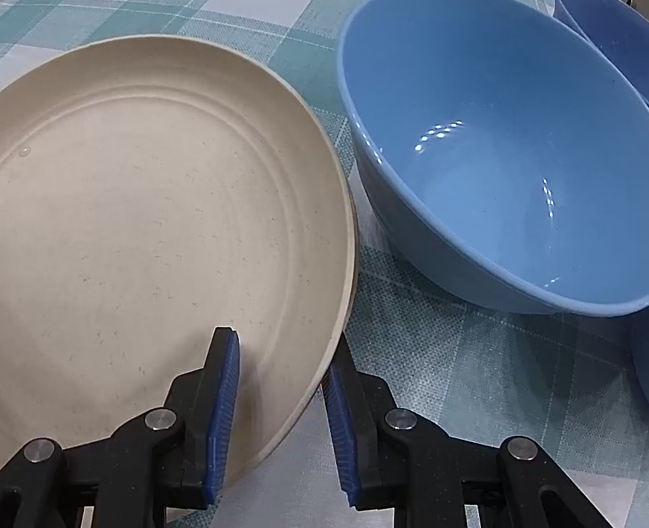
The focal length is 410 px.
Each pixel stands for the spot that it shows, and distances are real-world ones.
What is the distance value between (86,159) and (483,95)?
0.205 m

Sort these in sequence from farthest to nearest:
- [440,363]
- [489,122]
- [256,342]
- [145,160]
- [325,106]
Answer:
[325,106], [489,122], [440,363], [145,160], [256,342]

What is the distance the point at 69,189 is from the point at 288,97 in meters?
0.103

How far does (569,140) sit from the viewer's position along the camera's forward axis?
18.6 cm

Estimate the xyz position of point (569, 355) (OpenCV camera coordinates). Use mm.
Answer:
(134, 50, 188)

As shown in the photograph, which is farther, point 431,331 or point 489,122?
point 489,122

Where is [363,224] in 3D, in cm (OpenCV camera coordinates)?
(2.0, -2.0, 20.1)

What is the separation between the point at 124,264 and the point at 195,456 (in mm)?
100

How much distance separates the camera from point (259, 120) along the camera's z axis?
15.4cm

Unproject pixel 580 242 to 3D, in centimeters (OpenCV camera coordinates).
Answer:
(12.7, -0.9, 17.2)

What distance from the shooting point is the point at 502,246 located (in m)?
0.195

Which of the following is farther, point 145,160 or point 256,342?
point 145,160

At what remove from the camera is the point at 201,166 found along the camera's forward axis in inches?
6.08

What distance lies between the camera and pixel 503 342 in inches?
7.35

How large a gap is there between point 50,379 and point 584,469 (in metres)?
0.257

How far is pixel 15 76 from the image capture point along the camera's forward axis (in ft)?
0.713

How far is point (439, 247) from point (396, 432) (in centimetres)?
5.6

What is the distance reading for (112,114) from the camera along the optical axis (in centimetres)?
15.9

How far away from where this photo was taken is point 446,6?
0.166 m

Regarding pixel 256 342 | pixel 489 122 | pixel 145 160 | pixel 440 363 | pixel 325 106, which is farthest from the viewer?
pixel 325 106

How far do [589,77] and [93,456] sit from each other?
255 mm

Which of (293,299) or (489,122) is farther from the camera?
(489,122)

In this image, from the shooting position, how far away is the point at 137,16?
25.2cm
